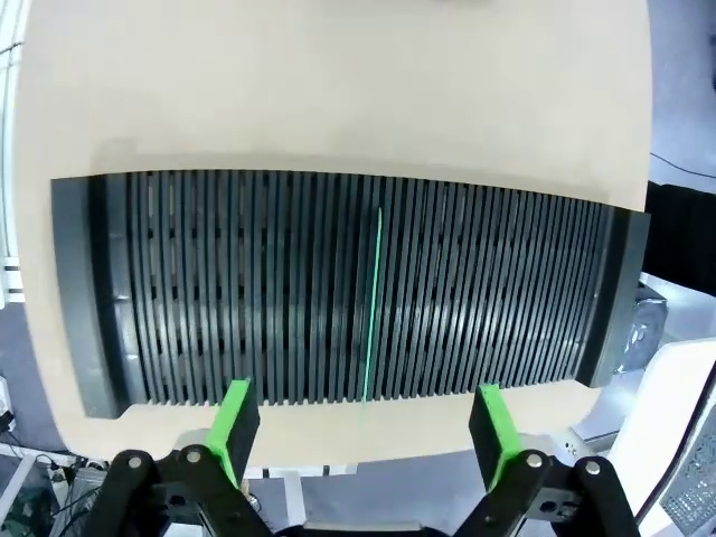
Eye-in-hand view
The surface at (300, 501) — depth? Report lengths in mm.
1301 millimetres
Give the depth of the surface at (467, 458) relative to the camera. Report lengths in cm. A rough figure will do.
161 centimetres
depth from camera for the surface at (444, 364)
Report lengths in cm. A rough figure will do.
32 centimetres
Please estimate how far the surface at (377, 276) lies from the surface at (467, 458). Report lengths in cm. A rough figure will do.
161 centimetres
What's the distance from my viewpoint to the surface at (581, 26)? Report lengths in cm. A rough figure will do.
28 centimetres
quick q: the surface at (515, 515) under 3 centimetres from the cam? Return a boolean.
False
